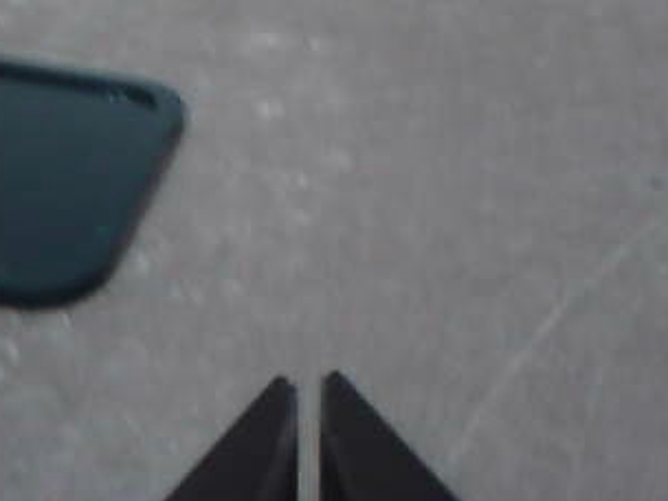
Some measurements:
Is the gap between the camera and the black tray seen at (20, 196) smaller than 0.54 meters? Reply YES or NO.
YES
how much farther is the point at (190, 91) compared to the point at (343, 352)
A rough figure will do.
roughly 0.13 meters
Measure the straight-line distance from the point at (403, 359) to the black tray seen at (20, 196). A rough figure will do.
roughly 0.16 meters
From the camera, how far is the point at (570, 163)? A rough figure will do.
roughly 0.48 meters
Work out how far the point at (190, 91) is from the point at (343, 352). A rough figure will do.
roughly 0.19 meters
